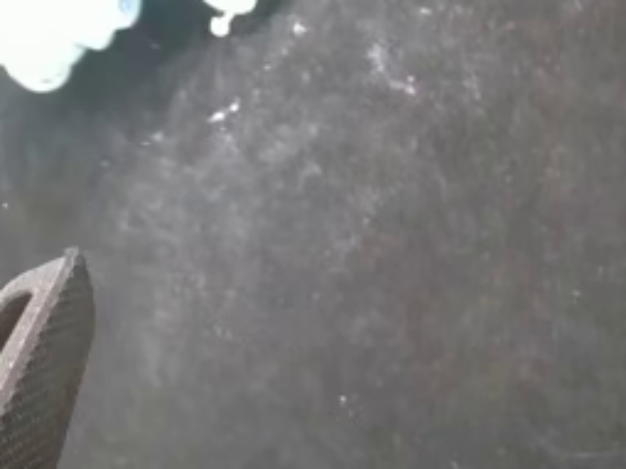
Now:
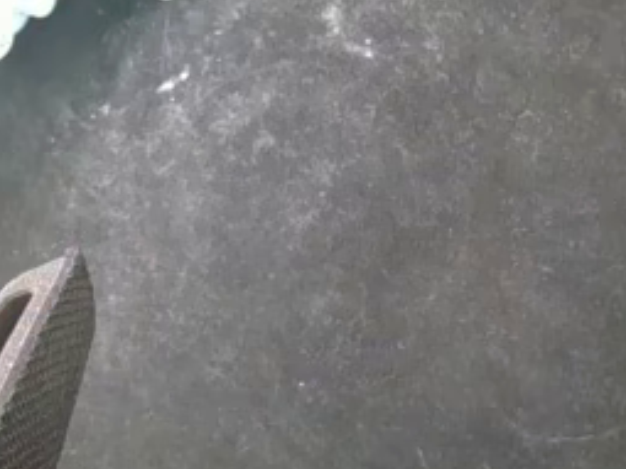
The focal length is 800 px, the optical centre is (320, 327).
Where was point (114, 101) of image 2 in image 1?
[166, 130]
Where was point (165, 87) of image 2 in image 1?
[216, 117]
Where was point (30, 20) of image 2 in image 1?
[88, 52]
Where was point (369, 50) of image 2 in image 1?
[411, 87]
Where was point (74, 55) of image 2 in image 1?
[130, 87]
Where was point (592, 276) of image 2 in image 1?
[621, 302]
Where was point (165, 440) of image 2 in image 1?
[209, 451]
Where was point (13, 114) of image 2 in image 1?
[69, 140]
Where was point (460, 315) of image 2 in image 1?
[494, 337]
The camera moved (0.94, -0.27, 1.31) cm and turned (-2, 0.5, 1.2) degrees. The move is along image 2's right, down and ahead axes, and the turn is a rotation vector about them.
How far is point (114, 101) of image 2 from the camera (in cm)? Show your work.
Match in image 1: (166, 130)
Lens distortion: small
Corrected for the turn = (166, 130) rotated by (2, -0.5, -1.2) degrees = (153, 103)
Parallax in x = 153 - 114 = 39 px
Pixels from centre = 153 - 320 = -167 px
Depth = (focal length * move right - pixels from centre * move ahead) / parallax = (800 * 0.94 - (-167) * 1.31) / 39 = (752 - (-218.77)) / 39 = 970.77 / 39 = 24.9 cm
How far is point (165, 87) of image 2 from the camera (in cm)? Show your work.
Match in image 1: (216, 117)
Lens distortion: small
Corrected for the turn = (216, 117) rotated by (2, -0.5, -1.2) degrees = (203, 89)
Parallax in x = 203 - 165 = 38 px
Pixels from centre = 203 - 320 = -117 px
Depth = (focal length * move right - pixels from centre * move ahead) / parallax = (800 * 0.94 - (-117) * 1.31) / 38 = (752 - (-153.27)) / 38 = 905.27 / 38 = 23.8 cm
